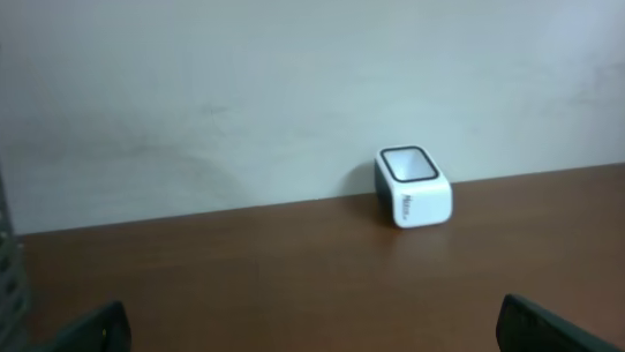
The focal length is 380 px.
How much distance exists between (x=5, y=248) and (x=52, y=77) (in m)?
0.306

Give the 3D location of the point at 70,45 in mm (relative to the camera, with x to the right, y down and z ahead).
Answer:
(-336, -181, 524)

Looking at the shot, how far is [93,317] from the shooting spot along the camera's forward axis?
82 millimetres

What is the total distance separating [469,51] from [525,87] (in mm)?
131

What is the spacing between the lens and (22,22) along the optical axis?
507mm

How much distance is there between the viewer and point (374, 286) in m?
0.429

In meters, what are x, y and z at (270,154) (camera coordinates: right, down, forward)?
(-0.069, -0.036, 0.622)

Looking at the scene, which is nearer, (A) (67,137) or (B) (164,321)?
(B) (164,321)

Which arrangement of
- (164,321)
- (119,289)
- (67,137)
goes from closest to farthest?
(164,321) < (119,289) < (67,137)

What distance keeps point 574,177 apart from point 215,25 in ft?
2.262

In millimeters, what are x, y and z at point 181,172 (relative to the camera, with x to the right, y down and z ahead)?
(-212, -5, 609)

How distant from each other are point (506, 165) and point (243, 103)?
1.633 feet

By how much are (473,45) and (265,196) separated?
42.6 centimetres

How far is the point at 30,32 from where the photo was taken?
0.512m

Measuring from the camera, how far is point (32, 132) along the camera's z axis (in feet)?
1.816

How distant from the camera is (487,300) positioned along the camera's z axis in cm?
39.5

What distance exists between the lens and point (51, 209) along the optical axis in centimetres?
59.5

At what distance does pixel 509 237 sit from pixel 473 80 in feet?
0.903

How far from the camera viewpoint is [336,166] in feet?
2.125

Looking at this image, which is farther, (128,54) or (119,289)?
(128,54)

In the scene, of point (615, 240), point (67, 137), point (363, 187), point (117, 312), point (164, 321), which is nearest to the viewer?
point (117, 312)

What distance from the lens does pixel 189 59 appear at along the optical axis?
1.816ft

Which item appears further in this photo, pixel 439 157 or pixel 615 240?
pixel 439 157
